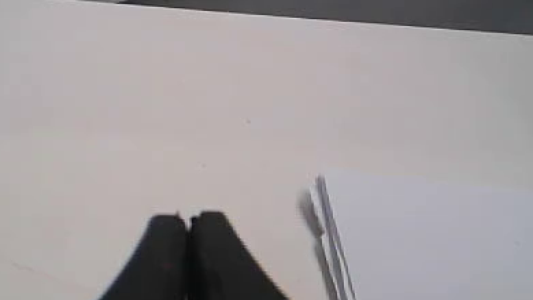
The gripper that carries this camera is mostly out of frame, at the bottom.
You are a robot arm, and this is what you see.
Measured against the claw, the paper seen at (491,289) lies right.
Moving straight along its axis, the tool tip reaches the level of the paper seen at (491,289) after 9.1in.
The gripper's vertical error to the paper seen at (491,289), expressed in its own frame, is 6.5in down.
